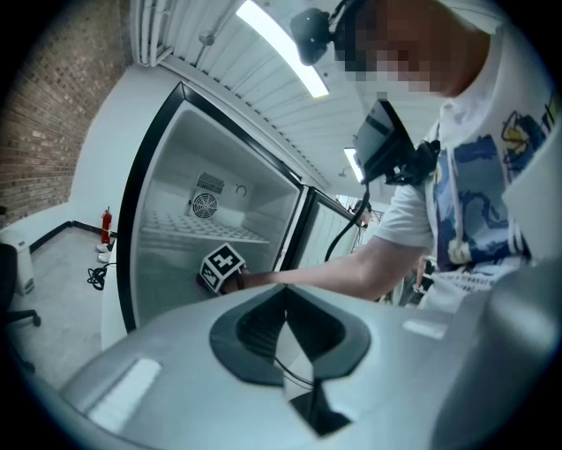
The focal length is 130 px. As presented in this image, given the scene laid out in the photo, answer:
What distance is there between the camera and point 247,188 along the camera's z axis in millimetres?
481

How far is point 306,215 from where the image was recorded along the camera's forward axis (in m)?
0.384

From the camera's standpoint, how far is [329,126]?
185.1 cm

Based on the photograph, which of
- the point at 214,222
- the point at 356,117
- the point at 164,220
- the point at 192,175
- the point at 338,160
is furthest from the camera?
the point at 338,160

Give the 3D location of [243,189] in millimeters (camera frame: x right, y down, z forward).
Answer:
(-140, -131, 470)

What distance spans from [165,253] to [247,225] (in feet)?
0.957

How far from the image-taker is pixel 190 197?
0.339 metres

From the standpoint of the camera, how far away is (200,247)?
42.0 cm

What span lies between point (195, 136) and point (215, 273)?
26.5 cm

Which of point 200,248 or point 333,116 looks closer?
point 200,248

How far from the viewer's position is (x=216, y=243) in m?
0.463

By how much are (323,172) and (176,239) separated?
4.092 metres

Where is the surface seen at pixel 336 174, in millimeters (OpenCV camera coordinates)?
(1596, -1460, 3505)

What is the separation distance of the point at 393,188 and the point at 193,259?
3.996 meters

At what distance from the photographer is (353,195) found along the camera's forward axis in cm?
388.3

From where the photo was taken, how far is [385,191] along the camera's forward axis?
3000 millimetres

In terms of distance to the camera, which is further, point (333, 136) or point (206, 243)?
point (333, 136)

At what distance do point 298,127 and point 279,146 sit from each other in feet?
2.324

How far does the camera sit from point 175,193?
0.303 m

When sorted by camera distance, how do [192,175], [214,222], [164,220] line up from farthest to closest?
[214,222] → [192,175] → [164,220]

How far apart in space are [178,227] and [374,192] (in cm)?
429.6

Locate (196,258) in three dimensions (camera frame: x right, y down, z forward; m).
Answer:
(-0.295, 0.120, 0.415)

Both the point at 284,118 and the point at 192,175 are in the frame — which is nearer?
the point at 192,175
